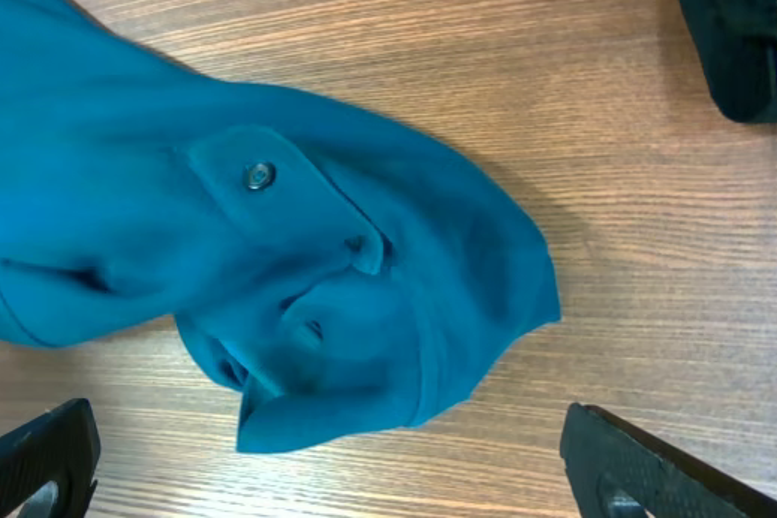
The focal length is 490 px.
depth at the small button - 17.2 centimeters.
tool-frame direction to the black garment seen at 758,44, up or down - Up.
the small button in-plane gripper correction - 2.9 centimeters left, then 2.3 centimeters up.
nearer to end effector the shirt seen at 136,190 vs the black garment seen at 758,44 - The shirt.
